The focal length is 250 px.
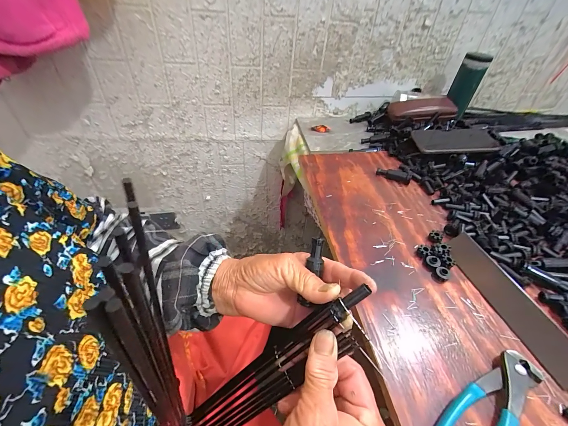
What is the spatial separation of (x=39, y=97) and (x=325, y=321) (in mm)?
837

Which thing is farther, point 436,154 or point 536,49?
point 536,49

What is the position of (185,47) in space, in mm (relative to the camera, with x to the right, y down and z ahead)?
(-232, -386, 595)

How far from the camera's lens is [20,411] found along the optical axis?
12.5 centimetres

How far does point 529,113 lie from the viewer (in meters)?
0.850

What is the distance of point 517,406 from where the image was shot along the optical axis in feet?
0.757

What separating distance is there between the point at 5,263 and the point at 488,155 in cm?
73.3

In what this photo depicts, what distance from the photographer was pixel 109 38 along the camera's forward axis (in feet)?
1.835

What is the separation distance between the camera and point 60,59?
57.1 cm

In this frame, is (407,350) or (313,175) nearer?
(407,350)

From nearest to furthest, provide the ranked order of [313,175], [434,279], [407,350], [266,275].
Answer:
[266,275] < [407,350] < [434,279] < [313,175]

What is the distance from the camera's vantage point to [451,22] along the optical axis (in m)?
0.633

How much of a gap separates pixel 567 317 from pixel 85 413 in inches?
18.86

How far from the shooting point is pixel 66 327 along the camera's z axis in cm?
15.8

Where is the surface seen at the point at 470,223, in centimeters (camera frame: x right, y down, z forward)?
(30.1, 1.7, 41.2)

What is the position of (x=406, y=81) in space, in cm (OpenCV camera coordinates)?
(35.7, -38.3, 74.3)

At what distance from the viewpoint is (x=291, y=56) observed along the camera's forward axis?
0.652 metres

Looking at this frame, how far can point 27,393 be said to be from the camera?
129 millimetres

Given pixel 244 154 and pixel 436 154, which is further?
pixel 244 154

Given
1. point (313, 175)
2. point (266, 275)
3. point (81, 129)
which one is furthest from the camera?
point (81, 129)

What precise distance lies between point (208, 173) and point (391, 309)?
0.707m

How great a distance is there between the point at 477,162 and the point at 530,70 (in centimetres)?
50.0

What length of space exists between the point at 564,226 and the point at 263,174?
725 mm
